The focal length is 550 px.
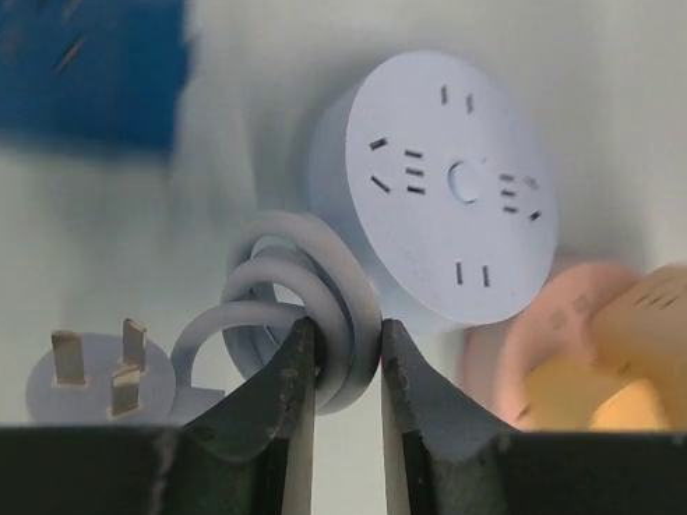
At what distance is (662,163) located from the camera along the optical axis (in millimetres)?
275

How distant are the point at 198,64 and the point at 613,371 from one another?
0.649 feet

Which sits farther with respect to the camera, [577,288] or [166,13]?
[577,288]

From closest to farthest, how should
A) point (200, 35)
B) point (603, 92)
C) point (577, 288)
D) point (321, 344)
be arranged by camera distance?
point (321, 344), point (200, 35), point (577, 288), point (603, 92)

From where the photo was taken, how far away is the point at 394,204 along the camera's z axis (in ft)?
0.595

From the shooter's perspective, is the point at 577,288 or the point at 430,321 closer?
the point at 430,321

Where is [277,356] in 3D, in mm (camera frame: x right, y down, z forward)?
(-14, 21, 115)

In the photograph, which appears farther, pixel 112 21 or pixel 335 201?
pixel 335 201

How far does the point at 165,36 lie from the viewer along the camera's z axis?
0.496 feet

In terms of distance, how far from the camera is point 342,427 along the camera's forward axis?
228 mm

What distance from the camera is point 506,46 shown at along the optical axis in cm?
24.4

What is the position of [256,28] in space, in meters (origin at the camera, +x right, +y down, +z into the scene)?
(-0.033, -0.087, 0.209)

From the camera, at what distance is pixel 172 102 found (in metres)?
0.155

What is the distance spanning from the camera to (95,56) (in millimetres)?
146

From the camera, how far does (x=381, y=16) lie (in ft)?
0.738

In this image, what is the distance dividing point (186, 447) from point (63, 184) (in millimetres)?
179

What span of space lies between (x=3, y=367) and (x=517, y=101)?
0.232 meters

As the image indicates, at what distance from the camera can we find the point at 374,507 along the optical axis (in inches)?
9.21

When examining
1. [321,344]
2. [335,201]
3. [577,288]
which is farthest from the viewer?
[577,288]

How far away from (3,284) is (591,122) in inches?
10.13

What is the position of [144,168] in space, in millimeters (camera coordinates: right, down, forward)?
(-72, -32, 199)

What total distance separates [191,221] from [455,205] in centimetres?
9.7

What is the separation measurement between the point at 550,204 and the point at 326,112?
9.7cm
